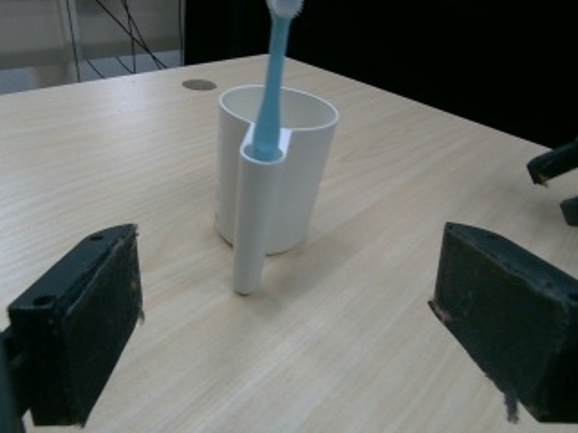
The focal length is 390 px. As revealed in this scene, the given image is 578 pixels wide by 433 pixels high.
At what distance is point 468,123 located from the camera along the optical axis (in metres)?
0.564

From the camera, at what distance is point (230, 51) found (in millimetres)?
1355

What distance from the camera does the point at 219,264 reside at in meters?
0.260

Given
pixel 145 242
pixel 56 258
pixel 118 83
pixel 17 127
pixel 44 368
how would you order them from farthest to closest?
1. pixel 118 83
2. pixel 17 127
3. pixel 145 242
4. pixel 56 258
5. pixel 44 368

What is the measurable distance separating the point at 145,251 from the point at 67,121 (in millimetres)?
226

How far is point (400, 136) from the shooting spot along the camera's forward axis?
0.488m

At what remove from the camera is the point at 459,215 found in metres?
0.362

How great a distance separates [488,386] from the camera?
0.221m

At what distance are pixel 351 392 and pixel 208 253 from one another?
126mm

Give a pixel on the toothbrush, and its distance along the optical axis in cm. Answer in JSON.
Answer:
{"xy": [273, 82], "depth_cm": 16.2}

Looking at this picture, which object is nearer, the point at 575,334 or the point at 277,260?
the point at 575,334

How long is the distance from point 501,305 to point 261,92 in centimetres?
22.6

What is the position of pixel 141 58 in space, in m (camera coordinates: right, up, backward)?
(-0.612, 0.657, -1.581)

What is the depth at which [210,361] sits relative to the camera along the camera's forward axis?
0.201 m

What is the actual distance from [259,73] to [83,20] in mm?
1098

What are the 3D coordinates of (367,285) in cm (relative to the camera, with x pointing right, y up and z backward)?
(5.2, -4.7, -26.8)

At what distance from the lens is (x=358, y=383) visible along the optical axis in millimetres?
207

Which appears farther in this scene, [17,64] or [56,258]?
[17,64]
